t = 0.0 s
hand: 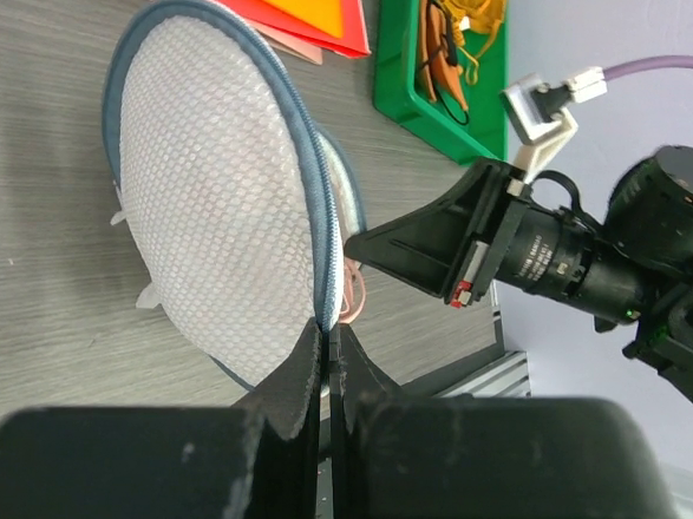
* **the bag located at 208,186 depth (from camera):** 6.5 in
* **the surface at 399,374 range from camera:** 21.6 in
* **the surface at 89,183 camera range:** 12.4 in
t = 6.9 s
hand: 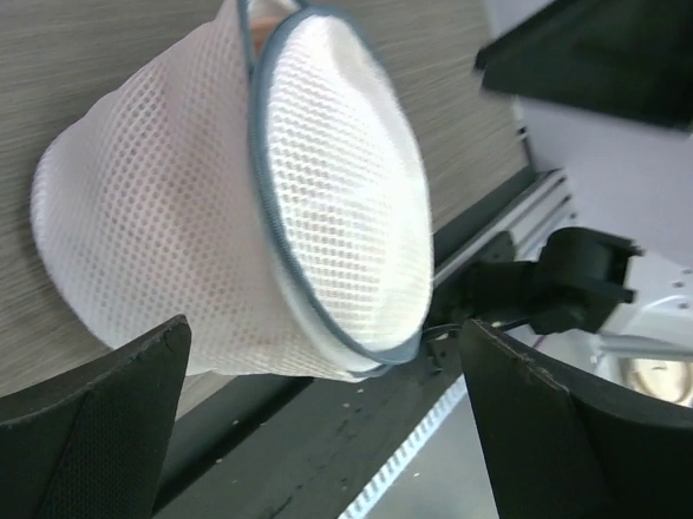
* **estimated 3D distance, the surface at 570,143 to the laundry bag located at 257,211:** 25.1 in
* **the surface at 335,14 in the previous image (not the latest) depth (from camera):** 19.2 in
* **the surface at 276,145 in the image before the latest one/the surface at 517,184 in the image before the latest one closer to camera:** the surface at 276,145 in the image before the latest one
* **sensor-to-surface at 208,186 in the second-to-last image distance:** 6.5 in
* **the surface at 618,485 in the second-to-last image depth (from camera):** 1.2 in
